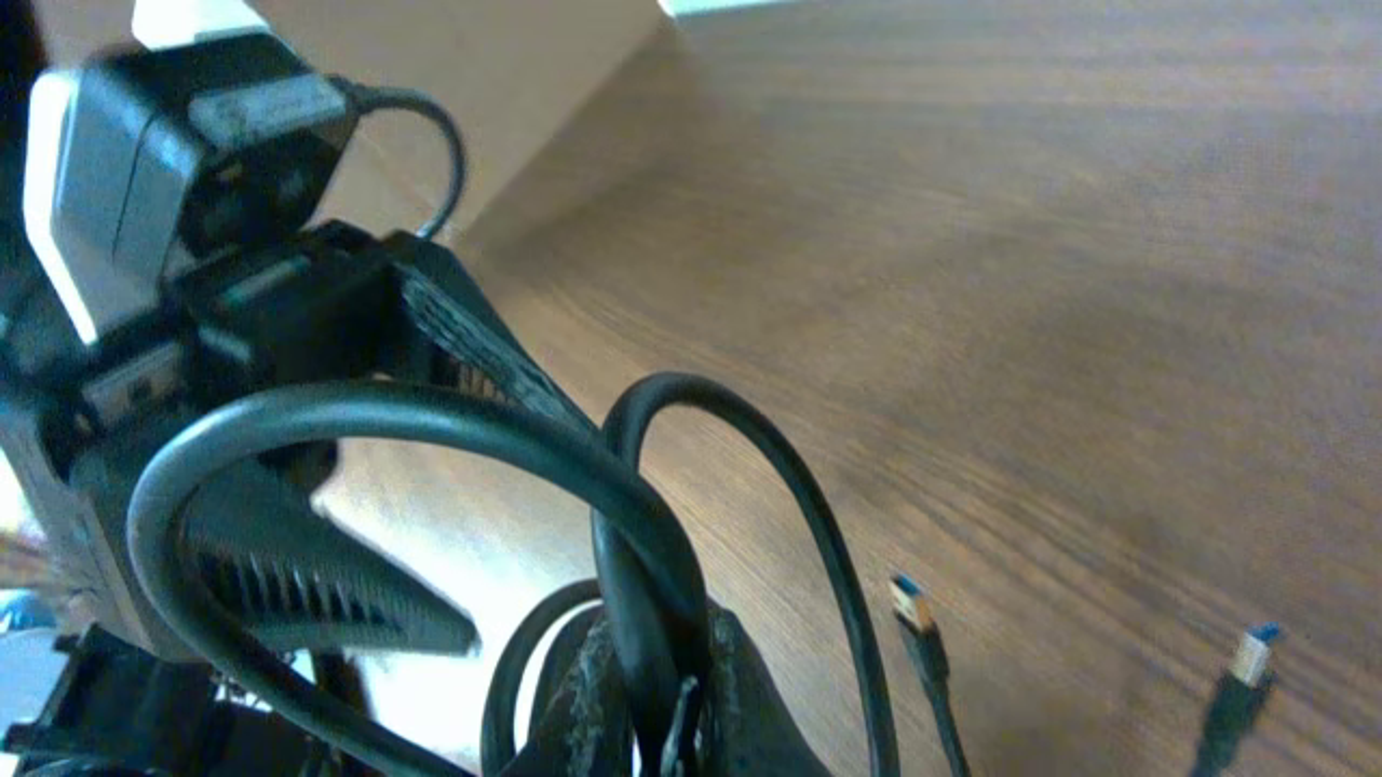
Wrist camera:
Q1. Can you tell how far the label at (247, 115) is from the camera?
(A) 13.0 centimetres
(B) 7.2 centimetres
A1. A

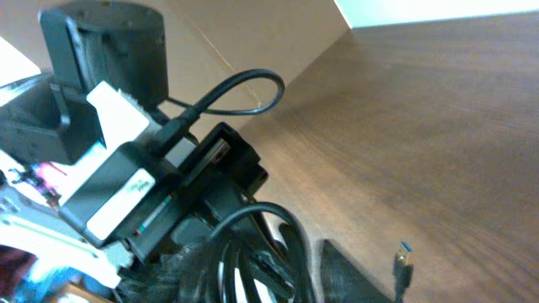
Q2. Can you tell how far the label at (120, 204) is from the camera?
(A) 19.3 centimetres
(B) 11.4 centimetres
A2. B

